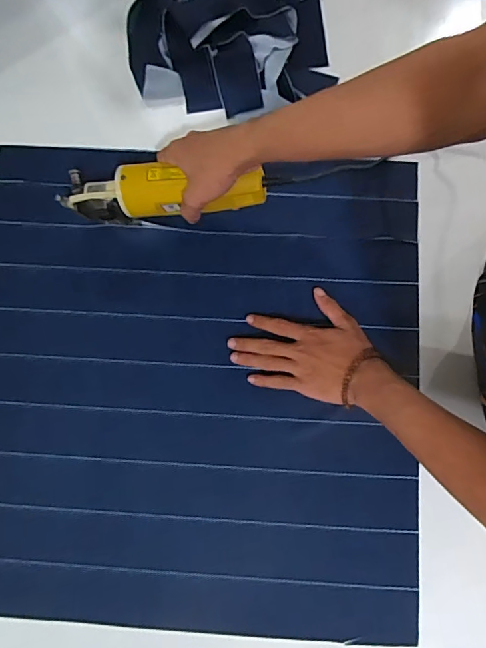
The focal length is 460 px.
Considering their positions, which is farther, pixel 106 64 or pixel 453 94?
pixel 106 64

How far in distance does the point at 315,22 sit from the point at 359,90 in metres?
0.353

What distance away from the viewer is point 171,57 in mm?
692

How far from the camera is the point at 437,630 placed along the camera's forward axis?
2.814 feet

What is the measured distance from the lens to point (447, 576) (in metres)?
0.933

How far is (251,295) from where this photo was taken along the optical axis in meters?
0.594

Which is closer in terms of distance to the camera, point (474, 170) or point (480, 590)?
point (474, 170)

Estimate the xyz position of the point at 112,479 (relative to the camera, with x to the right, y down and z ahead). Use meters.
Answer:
(-0.148, 0.184, 0.550)

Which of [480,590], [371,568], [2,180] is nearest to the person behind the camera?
[371,568]

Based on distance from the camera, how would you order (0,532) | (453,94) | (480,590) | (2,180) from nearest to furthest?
(453,94), (0,532), (2,180), (480,590)

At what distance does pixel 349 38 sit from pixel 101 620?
3.031ft

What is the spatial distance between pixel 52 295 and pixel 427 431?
49.0cm

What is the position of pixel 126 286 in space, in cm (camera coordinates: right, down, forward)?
(-14.5, -4.7, 62.0)

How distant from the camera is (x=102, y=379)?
0.589 m

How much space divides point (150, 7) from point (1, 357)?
545 mm

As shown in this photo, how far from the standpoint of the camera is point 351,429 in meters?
0.533

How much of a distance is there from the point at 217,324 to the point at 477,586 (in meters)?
0.826

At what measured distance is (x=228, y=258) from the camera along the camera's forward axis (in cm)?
61.0

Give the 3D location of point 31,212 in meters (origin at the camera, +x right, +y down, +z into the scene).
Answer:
(-0.280, -0.148, 0.670)

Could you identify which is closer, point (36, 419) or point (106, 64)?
point (36, 419)

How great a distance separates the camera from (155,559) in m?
0.515

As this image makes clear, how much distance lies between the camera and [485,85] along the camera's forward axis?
355 mm

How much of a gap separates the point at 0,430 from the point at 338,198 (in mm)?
515
